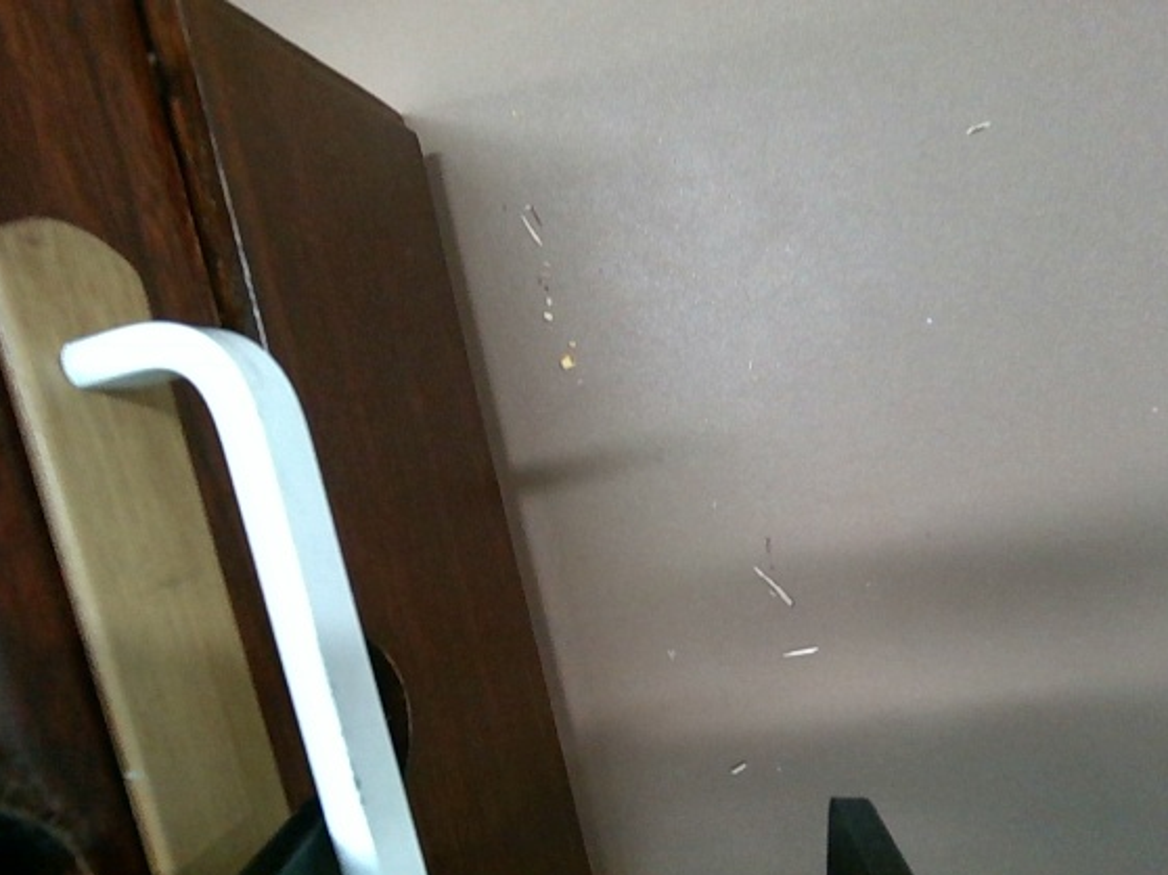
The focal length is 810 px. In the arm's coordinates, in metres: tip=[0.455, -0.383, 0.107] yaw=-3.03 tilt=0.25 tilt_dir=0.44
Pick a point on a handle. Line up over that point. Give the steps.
Handle: pixel (281, 587)
Where the gripper would land: (689, 640)
Gap right in the image ≈ -0.037 m
Gap up in the image ≈ 0.057 m
Image right, in the arm's axes = (cos(yaw), sin(yaw)) = (cos(-3.03), sin(-3.03)) = (-0.994, -0.111)
Image up, in the arm's axes = (-sin(yaw), cos(yaw)) = (0.111, -0.994)
Move = gap right × image right + gap up × image up = -0.037 × (-0.994, -0.111) + 0.057 × (0.111, -0.994) = (0.043, -0.053) m
Goal = tip + move = (0.455, -0.383) + (0.043, -0.053) = (0.498, -0.436) m
Distance to move = √(0.043² + (-0.053)²) = 0.068 m
Already lined up (within 0.02 m)? 0.068 ≥ 0.02, so no
